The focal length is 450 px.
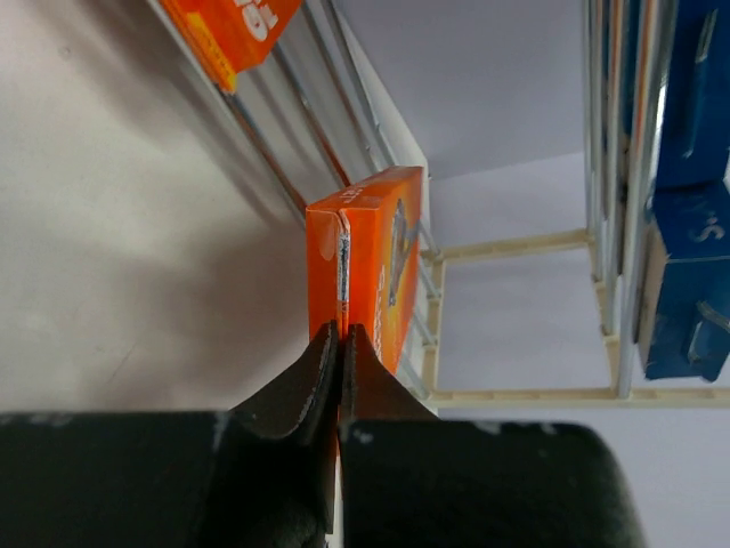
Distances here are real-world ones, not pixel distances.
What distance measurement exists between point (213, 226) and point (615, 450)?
0.527 m

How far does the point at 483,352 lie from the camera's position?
60.6cm

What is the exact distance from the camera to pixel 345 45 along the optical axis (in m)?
0.339

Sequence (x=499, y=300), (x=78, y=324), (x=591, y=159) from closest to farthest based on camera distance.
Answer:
(x=78, y=324), (x=591, y=159), (x=499, y=300)

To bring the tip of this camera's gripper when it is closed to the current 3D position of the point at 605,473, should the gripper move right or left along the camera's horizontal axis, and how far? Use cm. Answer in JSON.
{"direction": "right", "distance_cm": 2.2}

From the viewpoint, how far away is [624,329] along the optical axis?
0.917 feet

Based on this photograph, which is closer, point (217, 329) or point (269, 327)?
point (217, 329)

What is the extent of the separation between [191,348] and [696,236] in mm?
231

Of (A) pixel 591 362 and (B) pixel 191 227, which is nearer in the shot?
(B) pixel 191 227

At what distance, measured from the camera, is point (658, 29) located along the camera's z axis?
0.144 metres

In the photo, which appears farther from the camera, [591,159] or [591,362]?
[591,362]

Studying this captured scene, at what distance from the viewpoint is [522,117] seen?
552mm

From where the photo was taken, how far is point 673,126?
0.187 metres

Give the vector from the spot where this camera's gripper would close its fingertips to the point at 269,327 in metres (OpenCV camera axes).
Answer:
(-0.047, 0.010, 0.101)

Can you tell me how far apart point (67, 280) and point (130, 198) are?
0.137ft

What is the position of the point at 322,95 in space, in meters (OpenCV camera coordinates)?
(-0.031, -0.139, 0.338)

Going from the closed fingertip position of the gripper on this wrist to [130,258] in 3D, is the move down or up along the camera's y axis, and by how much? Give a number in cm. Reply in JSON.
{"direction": "up", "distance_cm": 2.5}

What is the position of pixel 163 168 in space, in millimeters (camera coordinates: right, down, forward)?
(-85, -47, 191)

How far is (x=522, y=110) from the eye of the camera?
53.8 centimetres

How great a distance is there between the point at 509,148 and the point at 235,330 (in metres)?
0.513

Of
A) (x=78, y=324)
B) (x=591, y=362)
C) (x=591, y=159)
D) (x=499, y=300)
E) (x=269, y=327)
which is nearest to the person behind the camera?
(x=78, y=324)

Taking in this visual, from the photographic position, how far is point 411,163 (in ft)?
1.844

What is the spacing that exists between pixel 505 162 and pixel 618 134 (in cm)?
42.3

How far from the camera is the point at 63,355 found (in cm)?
14.4

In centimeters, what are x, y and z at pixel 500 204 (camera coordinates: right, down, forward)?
(19.8, -10.7, 64.4)

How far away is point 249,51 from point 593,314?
0.536 metres

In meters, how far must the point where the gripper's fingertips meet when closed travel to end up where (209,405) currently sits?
0.091
